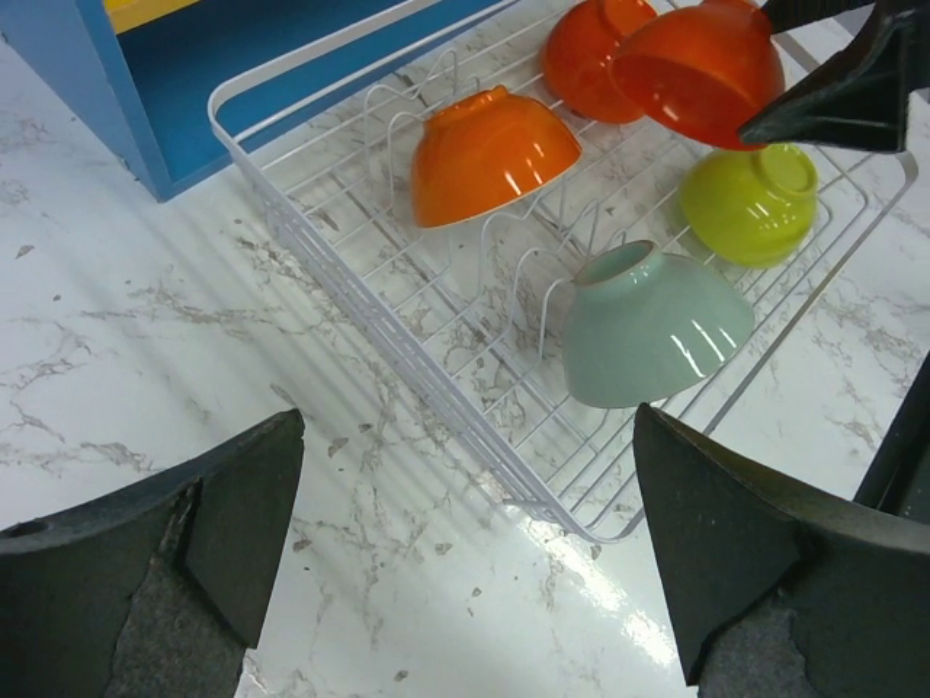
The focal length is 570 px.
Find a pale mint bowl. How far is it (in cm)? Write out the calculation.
Pixel: (657, 320)
Endpoints: (562, 348), (734, 291)
Size in pixels = √((734 − 562)² + (348 − 291)²) = 181 px
Physical size ≈ 10.2 cm
Distance from the camera = focal length × physical size / size in pixels = 570 × 10.2 / 181 = 32.1 cm
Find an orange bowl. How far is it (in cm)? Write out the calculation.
Pixel: (499, 144)
Endpoints: (411, 188), (555, 116)
Size in pixels = √((555 − 411)² + (188 − 116)²) = 161 px
Physical size ≈ 10.0 cm
Distance from the camera = focal length × physical size / size in pixels = 570 × 10.0 / 161 = 35.4 cm
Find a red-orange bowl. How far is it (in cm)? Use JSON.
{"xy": [702, 66], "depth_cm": 30.4}
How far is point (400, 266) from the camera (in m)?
0.412
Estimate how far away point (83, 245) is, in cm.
35.9
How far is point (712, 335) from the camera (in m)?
0.305
